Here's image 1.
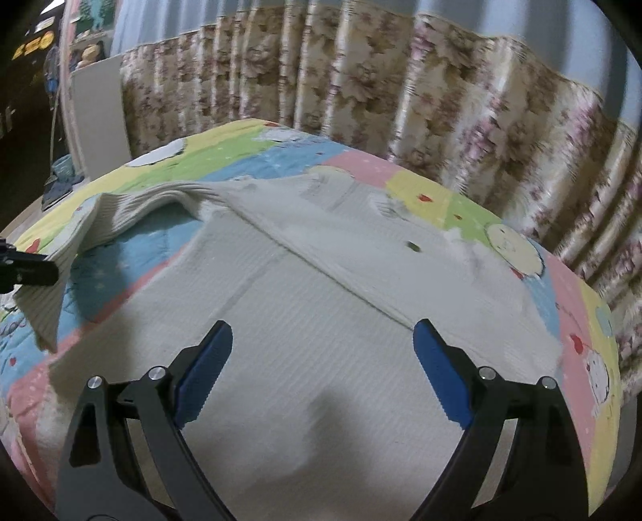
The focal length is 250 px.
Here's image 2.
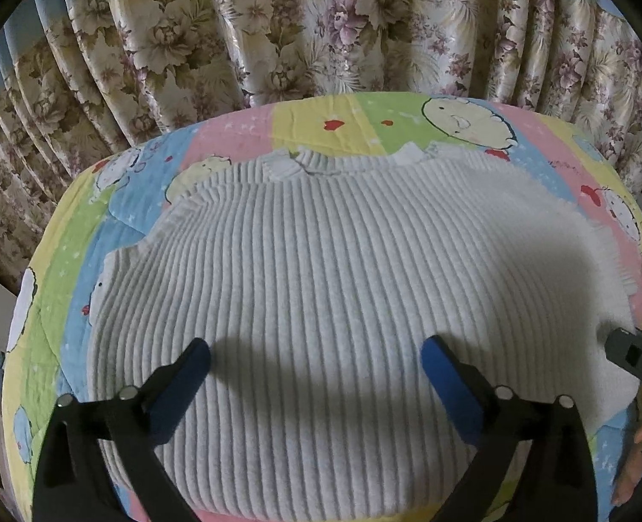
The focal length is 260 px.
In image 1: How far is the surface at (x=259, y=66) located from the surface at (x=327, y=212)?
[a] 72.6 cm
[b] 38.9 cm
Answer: [a] 72.6 cm
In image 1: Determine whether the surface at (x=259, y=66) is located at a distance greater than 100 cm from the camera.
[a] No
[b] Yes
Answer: [a] No
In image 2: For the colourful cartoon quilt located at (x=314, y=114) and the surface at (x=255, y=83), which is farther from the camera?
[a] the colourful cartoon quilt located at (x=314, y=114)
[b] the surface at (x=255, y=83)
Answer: [b] the surface at (x=255, y=83)
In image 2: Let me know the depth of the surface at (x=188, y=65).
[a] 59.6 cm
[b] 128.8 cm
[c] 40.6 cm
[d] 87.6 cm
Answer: [c] 40.6 cm
